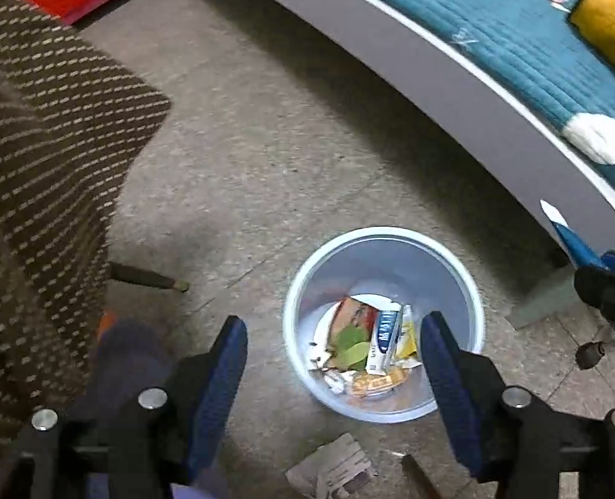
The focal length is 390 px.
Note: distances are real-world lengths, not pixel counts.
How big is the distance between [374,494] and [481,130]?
63.0cm

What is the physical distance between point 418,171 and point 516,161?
0.378 metres

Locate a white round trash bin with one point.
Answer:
[304, 296]

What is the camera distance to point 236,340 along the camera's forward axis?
4.39 inches

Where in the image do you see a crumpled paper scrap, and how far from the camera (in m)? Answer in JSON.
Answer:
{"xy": [332, 468], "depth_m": 0.604}

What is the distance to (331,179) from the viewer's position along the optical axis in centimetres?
81.9

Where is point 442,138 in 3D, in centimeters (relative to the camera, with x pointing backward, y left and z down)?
(-84.2, -31.5, -25.9)

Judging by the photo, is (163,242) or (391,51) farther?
(163,242)

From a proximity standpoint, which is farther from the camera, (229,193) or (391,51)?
(229,193)

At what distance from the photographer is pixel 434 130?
2.791 feet

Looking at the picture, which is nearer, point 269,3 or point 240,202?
point 240,202

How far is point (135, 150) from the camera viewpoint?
1.249 ft

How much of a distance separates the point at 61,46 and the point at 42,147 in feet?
0.349

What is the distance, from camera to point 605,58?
1.190 feet

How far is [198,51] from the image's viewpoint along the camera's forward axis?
99.6 centimetres

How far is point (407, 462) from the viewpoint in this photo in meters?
0.588

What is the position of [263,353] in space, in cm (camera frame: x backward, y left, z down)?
(-69.8, 8.2, 19.3)

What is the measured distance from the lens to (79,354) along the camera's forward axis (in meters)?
0.261

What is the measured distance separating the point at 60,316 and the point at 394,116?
828mm
